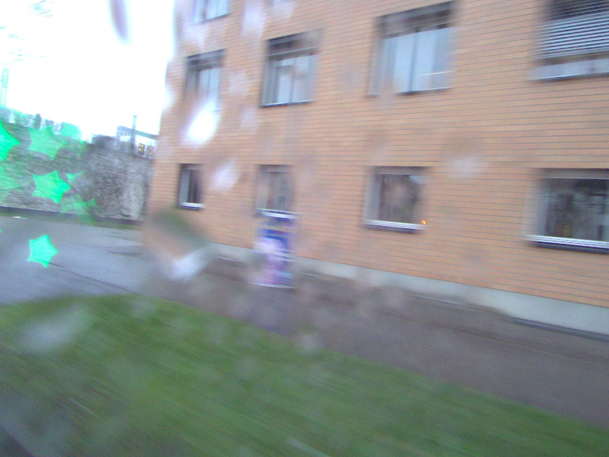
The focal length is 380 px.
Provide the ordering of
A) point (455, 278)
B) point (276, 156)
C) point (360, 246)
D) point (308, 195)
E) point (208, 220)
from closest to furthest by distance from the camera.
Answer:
point (455, 278), point (360, 246), point (308, 195), point (276, 156), point (208, 220)

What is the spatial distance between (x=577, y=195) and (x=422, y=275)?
6.51 meters

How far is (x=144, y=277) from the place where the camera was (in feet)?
25.6

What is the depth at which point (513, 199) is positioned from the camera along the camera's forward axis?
788 cm

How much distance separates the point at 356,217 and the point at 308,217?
1.49 meters

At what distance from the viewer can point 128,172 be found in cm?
3261

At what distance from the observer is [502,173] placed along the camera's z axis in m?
8.04

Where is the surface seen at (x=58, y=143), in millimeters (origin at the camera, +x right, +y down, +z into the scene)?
(-17998, -6000, 27923)

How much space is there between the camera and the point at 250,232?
38.4 feet

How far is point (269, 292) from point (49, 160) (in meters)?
27.1

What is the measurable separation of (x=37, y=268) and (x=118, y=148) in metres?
28.0

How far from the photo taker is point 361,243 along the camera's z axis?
9.68m

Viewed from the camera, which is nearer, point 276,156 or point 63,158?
point 276,156

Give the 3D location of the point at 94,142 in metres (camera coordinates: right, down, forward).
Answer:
(-16.75, -6.61, 30.50)

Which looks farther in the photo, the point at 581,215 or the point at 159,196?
the point at 159,196

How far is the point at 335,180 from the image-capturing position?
402 inches

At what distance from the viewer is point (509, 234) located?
787 centimetres

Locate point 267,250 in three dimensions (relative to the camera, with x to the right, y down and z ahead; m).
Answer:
(-0.80, 0.47, 8.22)

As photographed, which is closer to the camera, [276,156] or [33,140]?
[276,156]

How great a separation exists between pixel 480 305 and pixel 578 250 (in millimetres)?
2111

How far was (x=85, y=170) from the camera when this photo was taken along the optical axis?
29628 mm

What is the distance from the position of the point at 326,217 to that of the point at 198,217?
5.05m

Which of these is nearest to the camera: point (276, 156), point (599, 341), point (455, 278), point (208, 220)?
point (599, 341)
